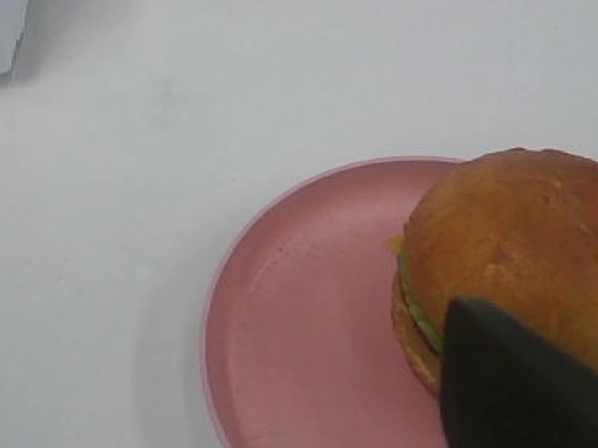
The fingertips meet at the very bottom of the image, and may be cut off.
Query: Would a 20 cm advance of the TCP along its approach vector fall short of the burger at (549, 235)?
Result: no
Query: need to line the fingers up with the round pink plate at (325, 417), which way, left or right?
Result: I'd say right.
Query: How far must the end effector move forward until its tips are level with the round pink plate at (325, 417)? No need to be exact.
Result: 20 cm more.
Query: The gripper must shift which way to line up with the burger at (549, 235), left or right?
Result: right
